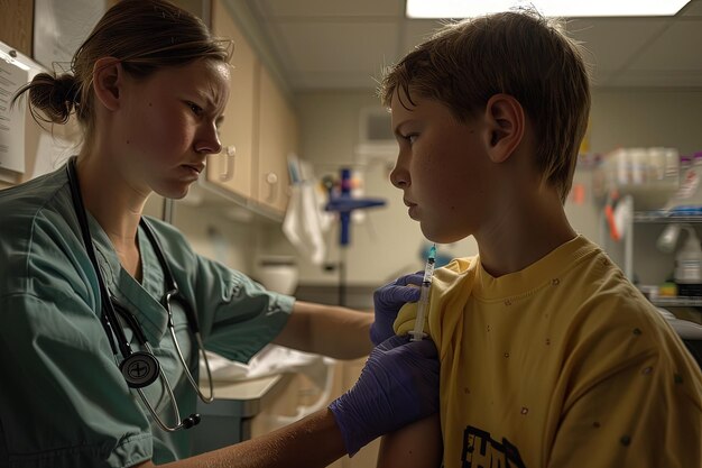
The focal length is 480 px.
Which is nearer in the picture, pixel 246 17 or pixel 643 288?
pixel 643 288

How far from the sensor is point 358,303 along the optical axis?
1930 mm

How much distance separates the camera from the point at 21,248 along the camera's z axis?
0.54 metres

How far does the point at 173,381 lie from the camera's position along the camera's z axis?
774 mm

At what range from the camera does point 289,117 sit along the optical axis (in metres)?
2.12

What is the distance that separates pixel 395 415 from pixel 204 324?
0.48m

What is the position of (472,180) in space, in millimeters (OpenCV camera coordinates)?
(149, -66, 588)

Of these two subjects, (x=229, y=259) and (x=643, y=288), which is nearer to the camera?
(x=643, y=288)

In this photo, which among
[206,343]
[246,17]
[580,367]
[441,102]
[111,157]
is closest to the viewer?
[580,367]

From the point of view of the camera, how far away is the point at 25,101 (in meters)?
0.69

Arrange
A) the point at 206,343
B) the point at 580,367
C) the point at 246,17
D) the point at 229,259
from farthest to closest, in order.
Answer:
the point at 229,259 > the point at 246,17 > the point at 206,343 > the point at 580,367

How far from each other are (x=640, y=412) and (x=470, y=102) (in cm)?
37

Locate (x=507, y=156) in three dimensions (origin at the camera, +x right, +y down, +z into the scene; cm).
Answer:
(19, -9, 58)

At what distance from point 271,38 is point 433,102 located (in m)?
0.96

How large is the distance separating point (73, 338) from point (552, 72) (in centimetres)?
62

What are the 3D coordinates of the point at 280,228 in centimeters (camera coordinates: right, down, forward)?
(-39, -3, 268)

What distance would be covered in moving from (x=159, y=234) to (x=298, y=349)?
1.22ft

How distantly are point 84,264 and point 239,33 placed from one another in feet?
3.23

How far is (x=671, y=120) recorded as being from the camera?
0.68m

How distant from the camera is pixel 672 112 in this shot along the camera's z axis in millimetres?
678

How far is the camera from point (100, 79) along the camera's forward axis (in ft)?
2.25

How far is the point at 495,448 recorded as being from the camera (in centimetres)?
53

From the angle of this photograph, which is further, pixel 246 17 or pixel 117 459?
pixel 246 17
